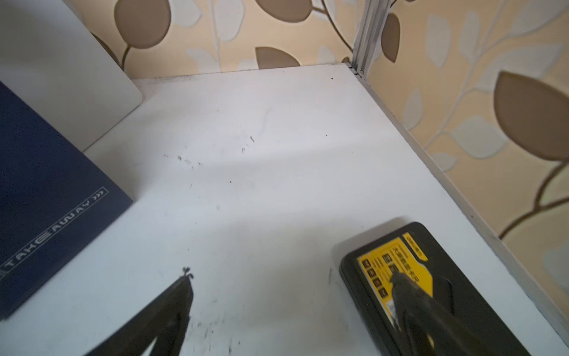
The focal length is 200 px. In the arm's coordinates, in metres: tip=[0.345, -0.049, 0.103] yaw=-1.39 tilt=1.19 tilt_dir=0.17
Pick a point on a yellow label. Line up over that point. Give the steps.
Yellow label: at (413, 245)
Going straight down, the gripper lands at: (287, 320)
Error right in the picture: about 0.113 m
Error up in the picture: about 0.050 m
Picture right, in the arm's axes = (cos(yaw), sin(yaw)) = (cos(-1.39), sin(-1.39)) = (0.180, -0.984)
Picture up, in the arm's axes = (-sin(yaw), cos(yaw)) = (0.984, 0.180)
Move = error right * picture right + error up * picture up = 0.113 * (0.180, -0.984) + 0.050 * (0.984, 0.180) = (0.070, -0.102) m
Target = tip + move = (0.345, -0.049) + (0.070, -0.102) = (0.415, -0.151) m
Length of the move = sqrt(0.070^2 + (-0.102)^2) = 0.124 m
Already lined up (within 0.02 m)? 0.124 >= 0.02, so no
